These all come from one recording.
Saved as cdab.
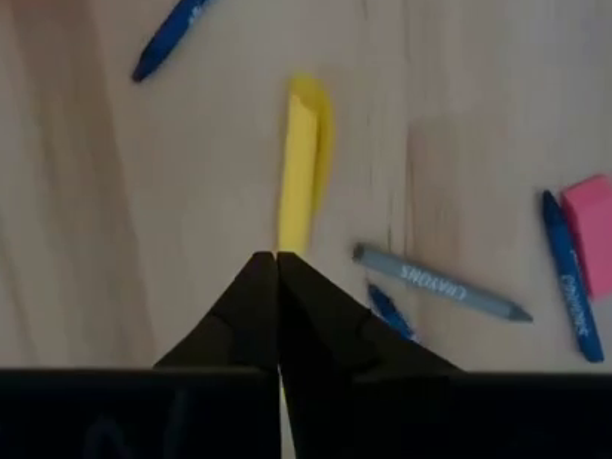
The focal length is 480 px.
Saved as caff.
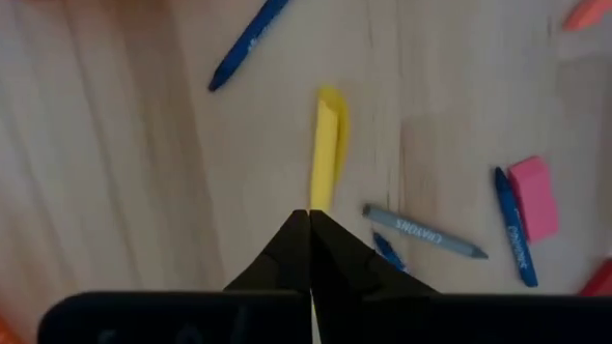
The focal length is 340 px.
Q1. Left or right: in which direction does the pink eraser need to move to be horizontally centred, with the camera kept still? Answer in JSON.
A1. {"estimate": "left"}

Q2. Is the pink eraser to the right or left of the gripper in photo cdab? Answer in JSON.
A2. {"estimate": "right"}

